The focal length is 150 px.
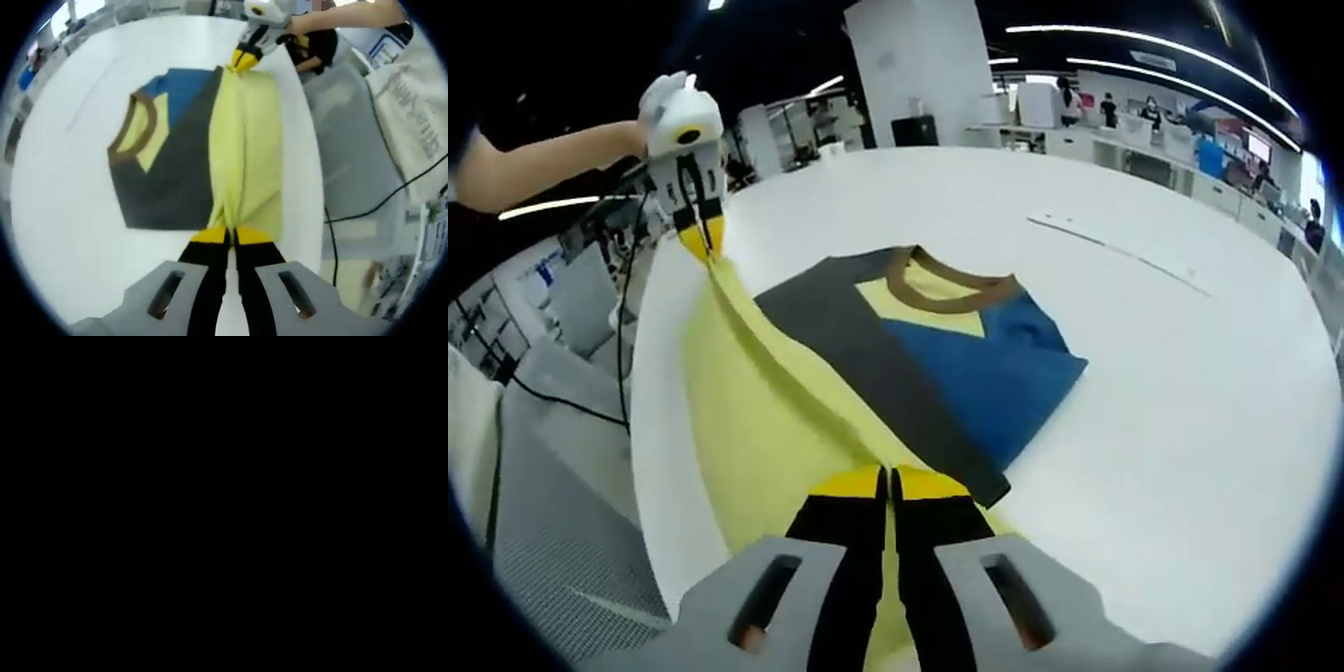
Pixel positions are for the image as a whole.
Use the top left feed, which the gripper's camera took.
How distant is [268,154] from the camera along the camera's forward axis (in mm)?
235

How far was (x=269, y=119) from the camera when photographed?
10.16 inches

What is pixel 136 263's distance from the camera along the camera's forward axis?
0.483ft

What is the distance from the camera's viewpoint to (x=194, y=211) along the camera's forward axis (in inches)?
7.16

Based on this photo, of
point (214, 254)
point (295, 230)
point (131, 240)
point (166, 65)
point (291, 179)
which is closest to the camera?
point (214, 254)

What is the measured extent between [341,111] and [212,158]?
1.008 feet

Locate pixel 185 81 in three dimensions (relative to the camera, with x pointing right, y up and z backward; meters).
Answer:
(-0.088, 0.161, -0.253)

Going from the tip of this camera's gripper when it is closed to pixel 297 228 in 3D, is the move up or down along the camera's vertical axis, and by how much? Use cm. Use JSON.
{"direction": "down", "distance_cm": 5.4}

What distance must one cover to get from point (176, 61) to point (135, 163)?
273 millimetres

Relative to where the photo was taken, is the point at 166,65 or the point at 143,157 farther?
the point at 166,65

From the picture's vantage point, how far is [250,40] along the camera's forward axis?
0.208 metres

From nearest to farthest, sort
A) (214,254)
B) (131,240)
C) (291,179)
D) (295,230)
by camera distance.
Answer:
(214,254), (131,240), (295,230), (291,179)

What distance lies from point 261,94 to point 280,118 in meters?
0.061

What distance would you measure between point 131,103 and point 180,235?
0.807 feet

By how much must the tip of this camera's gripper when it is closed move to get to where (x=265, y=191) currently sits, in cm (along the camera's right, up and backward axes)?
(5.5, 1.0, -8.8)

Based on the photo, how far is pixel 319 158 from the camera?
261 millimetres

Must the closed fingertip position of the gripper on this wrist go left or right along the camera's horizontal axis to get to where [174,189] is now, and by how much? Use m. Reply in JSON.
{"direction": "left", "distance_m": 0.072}

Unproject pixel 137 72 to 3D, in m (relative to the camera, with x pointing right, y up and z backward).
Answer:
(-0.224, 0.226, -0.261)

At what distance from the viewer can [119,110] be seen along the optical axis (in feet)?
0.724

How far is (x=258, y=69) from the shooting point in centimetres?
32.4

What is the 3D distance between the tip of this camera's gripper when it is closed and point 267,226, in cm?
10.0

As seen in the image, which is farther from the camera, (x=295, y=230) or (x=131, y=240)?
(x=295, y=230)

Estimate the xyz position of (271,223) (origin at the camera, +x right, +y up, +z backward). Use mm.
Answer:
(61, -87, -199)

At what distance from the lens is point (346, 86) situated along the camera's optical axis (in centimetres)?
23.7

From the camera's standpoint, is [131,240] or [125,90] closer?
[131,240]

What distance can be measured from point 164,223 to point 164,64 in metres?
0.346

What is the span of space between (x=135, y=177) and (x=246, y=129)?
189 millimetres
